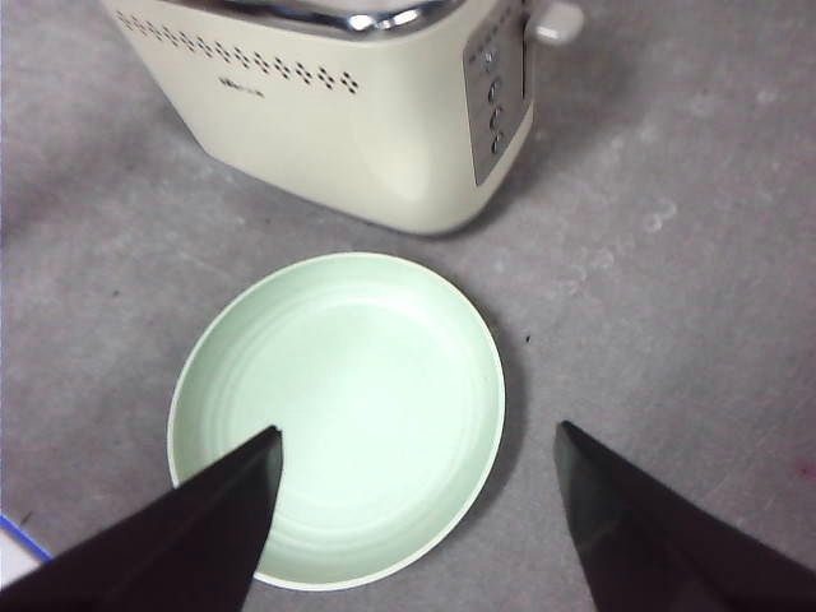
How far ahead, along the approach direction, is the plate near column 338, row 413 from the gripper fingers (millimeters)? Leave out the unit. 200
Checking alignment with the plate near column 338, row 413: does the arm go left or right? left
